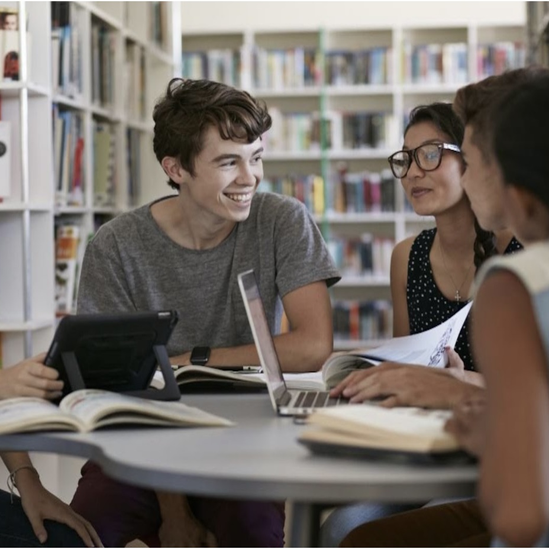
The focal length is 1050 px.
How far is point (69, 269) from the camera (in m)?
3.615
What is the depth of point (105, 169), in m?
4.105
